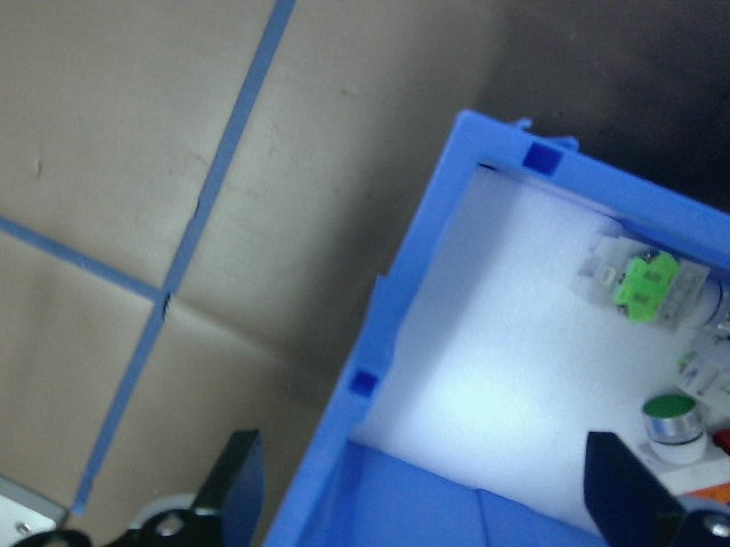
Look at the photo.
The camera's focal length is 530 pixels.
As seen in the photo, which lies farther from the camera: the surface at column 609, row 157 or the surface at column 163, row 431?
the surface at column 163, row 431
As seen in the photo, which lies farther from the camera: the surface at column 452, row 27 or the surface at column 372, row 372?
the surface at column 452, row 27
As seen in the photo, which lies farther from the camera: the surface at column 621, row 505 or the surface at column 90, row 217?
the surface at column 90, row 217
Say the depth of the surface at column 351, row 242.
12.2 inches
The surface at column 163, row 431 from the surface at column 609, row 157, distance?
12.7 inches
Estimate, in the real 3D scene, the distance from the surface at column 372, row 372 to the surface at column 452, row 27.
7.4 inches
